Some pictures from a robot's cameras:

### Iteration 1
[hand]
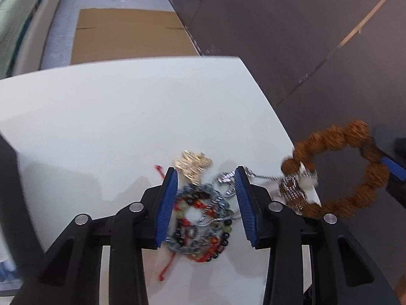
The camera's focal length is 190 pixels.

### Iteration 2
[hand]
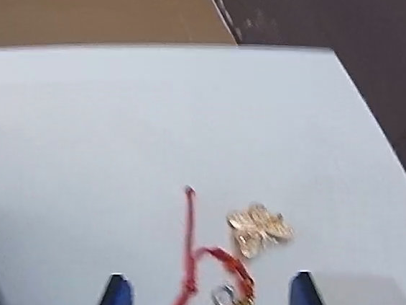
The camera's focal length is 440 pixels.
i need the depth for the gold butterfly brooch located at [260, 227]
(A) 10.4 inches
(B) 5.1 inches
A
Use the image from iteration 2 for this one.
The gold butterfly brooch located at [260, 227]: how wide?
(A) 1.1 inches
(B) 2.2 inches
A
